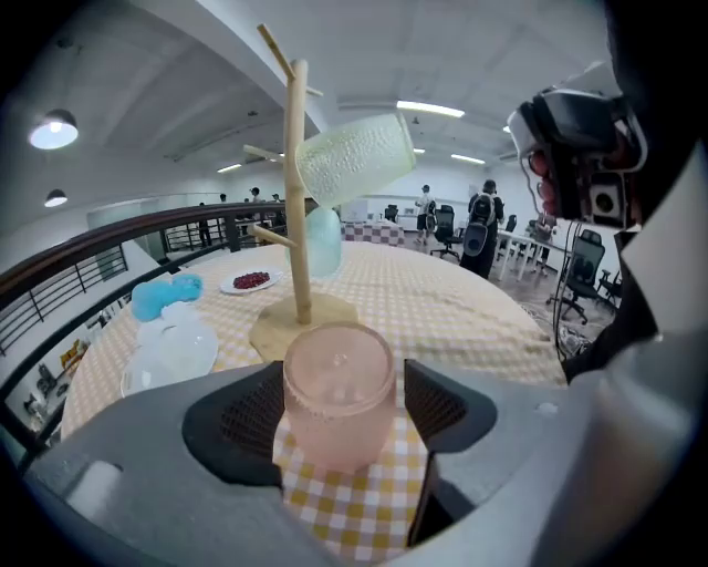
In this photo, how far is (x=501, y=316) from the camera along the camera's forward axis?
0.258 m

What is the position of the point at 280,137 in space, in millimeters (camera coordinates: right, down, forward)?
(-2116, -4391, 3962)

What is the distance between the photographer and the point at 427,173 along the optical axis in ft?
17.272

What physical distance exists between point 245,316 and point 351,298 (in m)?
0.198

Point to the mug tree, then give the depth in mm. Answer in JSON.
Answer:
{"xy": [295, 200], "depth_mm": 172}

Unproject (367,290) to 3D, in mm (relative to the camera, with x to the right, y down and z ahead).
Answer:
(38, 19, 358)

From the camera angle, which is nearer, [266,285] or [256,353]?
[256,353]

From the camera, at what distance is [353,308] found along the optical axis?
29.3cm

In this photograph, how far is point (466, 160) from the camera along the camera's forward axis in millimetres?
4782

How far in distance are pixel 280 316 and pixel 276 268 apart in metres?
0.261

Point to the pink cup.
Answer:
(337,392)

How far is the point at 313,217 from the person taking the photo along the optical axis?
25.4 centimetres

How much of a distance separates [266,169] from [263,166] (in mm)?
168

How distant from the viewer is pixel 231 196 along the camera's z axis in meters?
5.284

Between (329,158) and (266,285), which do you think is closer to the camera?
(329,158)

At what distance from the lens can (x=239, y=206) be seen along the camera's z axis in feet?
3.041

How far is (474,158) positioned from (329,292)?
789.0 centimetres

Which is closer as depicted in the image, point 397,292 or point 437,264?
point 397,292

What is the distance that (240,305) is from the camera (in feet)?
0.959
